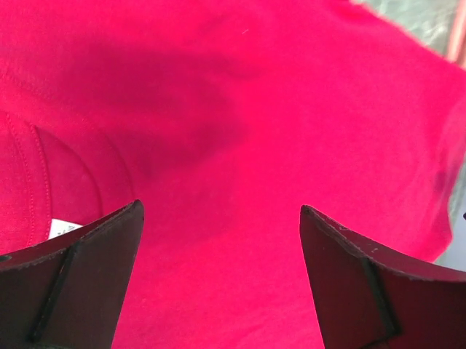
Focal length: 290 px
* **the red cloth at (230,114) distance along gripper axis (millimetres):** 101
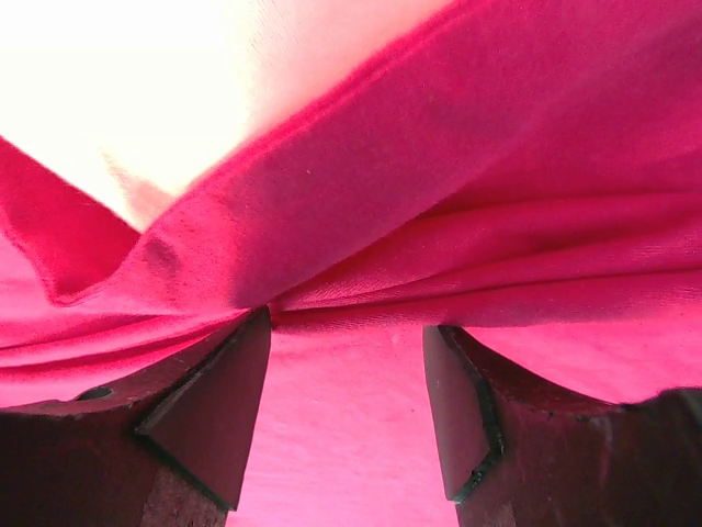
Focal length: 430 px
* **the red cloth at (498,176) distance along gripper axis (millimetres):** 6
